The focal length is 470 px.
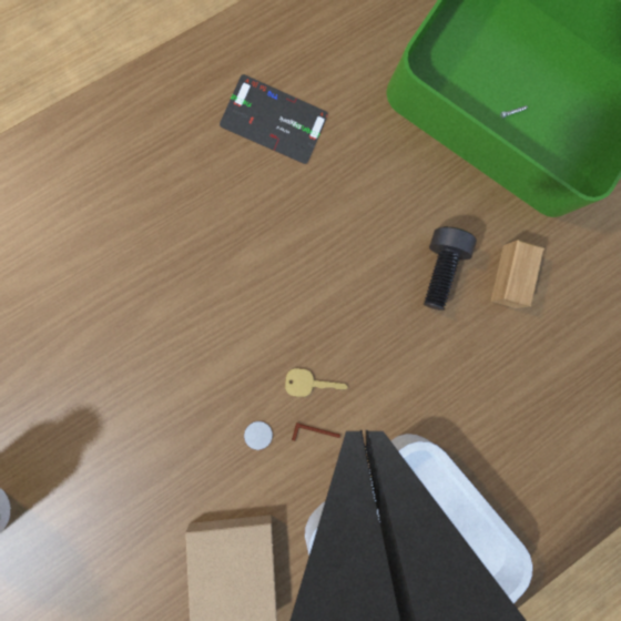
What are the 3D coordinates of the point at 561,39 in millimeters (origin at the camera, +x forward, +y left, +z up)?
(460, -244, 263)

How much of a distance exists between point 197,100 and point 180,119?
0.024 metres

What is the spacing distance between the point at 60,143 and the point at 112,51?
0.844 meters

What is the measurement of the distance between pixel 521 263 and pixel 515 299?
0.108 feet

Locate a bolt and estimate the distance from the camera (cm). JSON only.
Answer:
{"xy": [449, 254], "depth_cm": 41.1}

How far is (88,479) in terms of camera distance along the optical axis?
0.395m

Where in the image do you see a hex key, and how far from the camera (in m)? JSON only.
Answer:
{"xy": [312, 429], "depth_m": 0.413}

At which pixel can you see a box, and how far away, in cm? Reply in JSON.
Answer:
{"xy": [231, 570], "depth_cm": 38.2}

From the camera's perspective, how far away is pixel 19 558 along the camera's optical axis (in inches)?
15.19

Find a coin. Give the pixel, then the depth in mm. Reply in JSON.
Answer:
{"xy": [257, 435], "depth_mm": 409}

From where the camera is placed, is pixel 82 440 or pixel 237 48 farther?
pixel 237 48

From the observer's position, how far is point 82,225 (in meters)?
0.407

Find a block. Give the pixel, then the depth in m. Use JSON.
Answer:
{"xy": [517, 274], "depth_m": 0.415}

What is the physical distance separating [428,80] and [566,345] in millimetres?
280

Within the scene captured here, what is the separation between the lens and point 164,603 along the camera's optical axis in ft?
1.297

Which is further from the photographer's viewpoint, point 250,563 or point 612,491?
point 612,491

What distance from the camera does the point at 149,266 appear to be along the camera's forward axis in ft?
1.346

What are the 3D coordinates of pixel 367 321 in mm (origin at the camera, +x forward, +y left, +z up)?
(427, -51, -9)

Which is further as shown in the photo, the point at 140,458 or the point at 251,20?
the point at 251,20

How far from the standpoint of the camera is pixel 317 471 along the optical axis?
415 mm

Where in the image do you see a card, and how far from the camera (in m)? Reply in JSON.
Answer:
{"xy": [274, 119], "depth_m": 0.429}

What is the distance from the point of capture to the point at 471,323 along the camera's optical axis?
1.434 ft

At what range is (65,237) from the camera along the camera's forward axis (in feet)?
1.327
